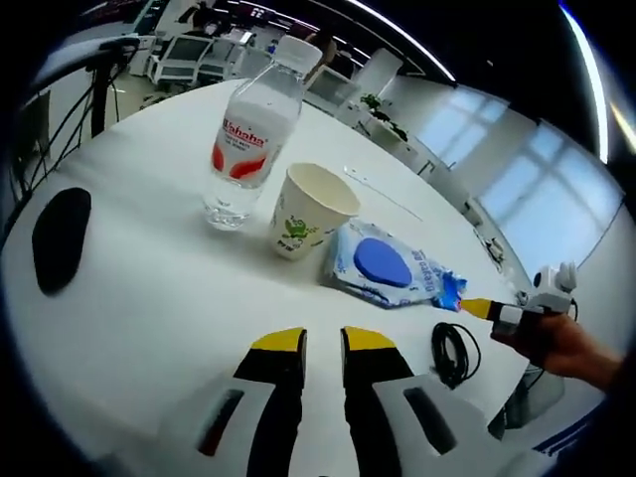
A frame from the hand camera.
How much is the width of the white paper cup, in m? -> Around 0.060 m, I'd say.
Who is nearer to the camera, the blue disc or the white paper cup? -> I'd say the white paper cup.
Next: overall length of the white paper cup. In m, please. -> It's about 0.089 m long.
